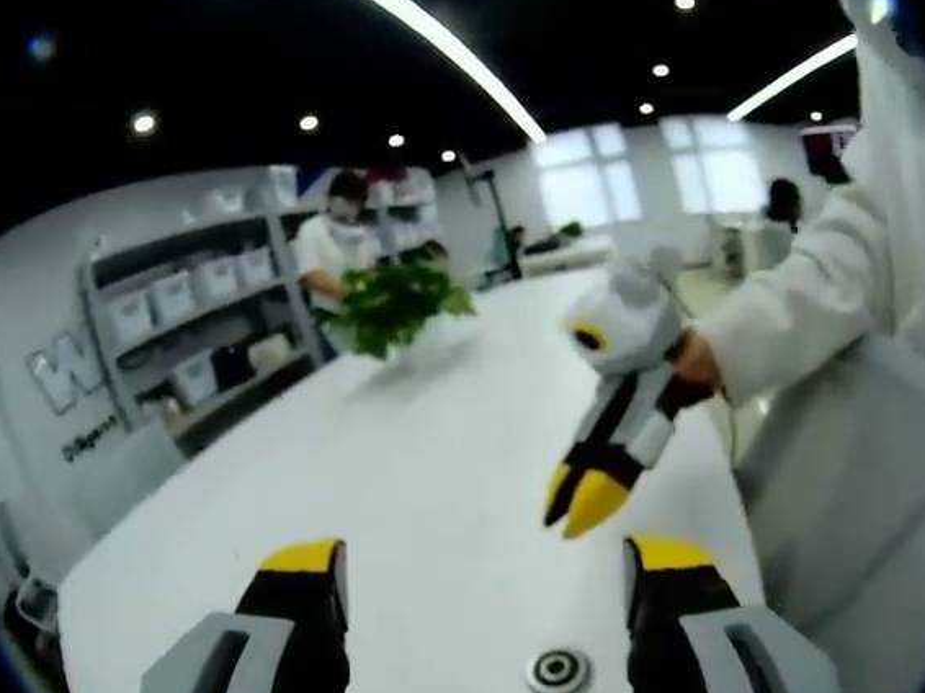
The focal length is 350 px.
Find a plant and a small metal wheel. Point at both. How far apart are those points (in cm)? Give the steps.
Plant: pixel (389, 301), depth ≈ 76.3 cm
Small metal wheel: pixel (559, 672), depth ≈ 16.3 cm
Difference across the image ≈ 44.9 cm
Depth difference = 76.3 − 16.3 = 60.0 cm
Straight-line distance = √(difference across the image² + depth difference²) = √(44.9² + 60.0²) = 74.9 cm
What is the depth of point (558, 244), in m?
3.444
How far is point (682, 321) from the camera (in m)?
0.214
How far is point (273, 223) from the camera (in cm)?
192.8
